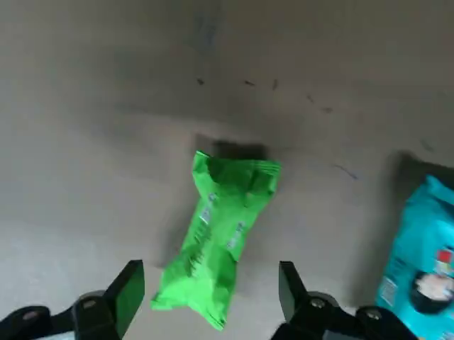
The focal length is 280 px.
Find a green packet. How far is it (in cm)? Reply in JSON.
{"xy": [235, 188], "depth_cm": 17.5}
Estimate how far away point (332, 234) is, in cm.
20.6
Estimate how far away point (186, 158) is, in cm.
21.3
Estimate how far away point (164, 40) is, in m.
0.21
